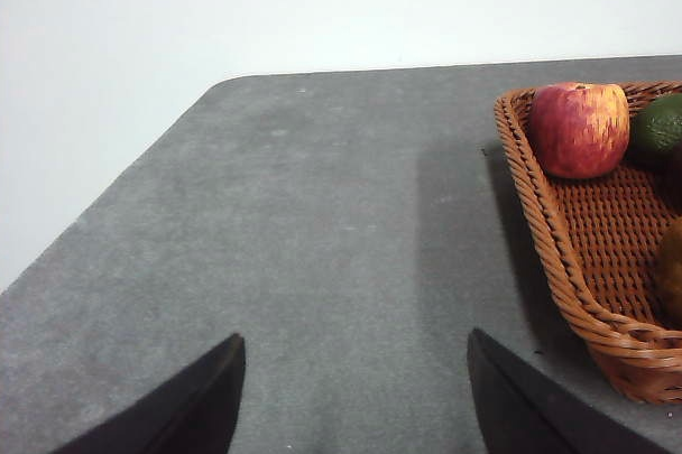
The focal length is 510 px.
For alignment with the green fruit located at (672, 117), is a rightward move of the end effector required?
yes

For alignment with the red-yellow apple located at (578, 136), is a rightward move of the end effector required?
yes

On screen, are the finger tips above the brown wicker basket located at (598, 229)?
No.

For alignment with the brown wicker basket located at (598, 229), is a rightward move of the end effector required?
yes

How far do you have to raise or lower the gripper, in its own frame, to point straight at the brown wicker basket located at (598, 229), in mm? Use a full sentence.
The up/down move of the end effector in its own frame that lines it up with the brown wicker basket located at (598, 229) is 50 millimeters down.

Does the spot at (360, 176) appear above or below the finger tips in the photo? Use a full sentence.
The spot at (360, 176) appears above the finger tips in the photo.

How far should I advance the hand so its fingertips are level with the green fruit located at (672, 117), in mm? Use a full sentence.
In the pointing direction, the distance still to close between the jaws and the green fruit located at (672, 117) is 263 millimeters.

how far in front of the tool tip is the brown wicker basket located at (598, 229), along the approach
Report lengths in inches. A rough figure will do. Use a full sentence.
For the fingertips to be even with the brown wicker basket located at (598, 229), the arm must advance 8 inches.

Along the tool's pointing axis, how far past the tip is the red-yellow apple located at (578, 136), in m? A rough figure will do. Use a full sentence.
The approach depth from the fingertips to the red-yellow apple located at (578, 136) is about 0.25 meters.

